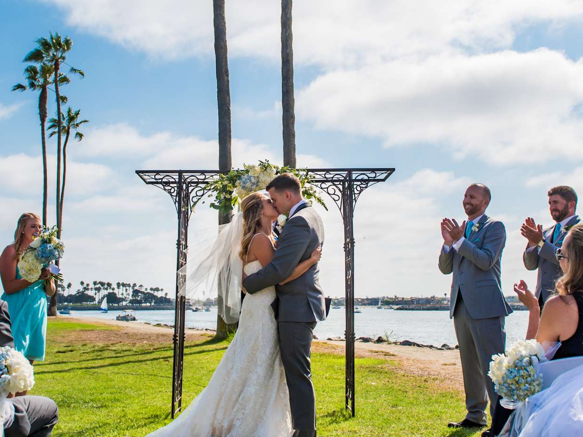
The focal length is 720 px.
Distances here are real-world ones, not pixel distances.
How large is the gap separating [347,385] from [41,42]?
29.1 metres

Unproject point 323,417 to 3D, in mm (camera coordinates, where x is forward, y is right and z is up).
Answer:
(7943, 333, -2135)

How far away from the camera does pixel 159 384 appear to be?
11.0 metres

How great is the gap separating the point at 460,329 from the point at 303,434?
91.0 inches

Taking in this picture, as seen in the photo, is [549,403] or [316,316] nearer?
[549,403]

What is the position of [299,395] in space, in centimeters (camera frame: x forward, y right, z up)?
(603, 7, -144)

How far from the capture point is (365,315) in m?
79.0

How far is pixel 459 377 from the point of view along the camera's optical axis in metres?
11.4

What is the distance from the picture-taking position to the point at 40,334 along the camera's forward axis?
6156mm

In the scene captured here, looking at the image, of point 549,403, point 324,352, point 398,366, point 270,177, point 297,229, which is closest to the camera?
point 549,403

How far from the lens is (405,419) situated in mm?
7713

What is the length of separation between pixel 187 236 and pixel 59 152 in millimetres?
29528

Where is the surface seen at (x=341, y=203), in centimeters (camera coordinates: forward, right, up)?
(855, 59, 18)

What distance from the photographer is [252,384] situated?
622 centimetres

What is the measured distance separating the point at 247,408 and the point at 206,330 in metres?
16.4

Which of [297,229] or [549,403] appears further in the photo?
[297,229]

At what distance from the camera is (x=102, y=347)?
17251 mm

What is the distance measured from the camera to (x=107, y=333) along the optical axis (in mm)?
22091

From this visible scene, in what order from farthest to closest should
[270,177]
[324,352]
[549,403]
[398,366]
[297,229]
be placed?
[324,352]
[398,366]
[270,177]
[297,229]
[549,403]

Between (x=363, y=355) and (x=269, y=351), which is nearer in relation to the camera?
(x=269, y=351)

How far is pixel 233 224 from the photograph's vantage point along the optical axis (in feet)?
23.1

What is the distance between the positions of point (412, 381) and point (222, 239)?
4854 mm

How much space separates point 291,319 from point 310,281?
0.36 meters
